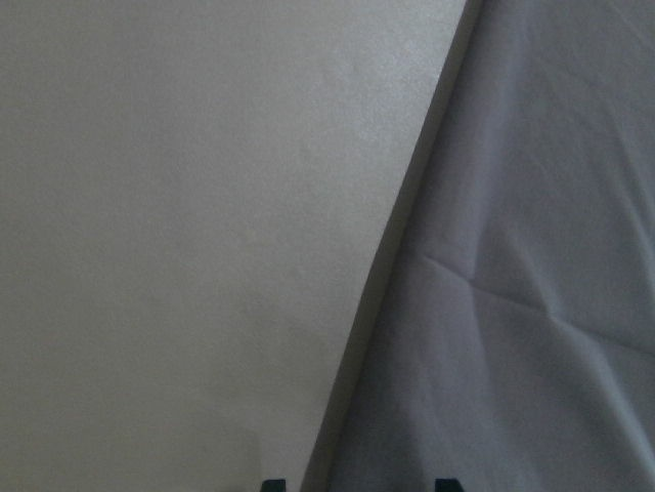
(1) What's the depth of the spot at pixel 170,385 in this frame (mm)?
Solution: 145 mm
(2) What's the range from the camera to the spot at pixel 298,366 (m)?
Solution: 0.163 m
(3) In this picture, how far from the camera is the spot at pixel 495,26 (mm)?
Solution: 211 mm
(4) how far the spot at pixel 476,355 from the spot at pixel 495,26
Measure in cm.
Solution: 14.4 cm
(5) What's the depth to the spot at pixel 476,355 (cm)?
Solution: 19.5 cm
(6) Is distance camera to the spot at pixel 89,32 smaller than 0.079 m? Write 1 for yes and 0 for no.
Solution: 0
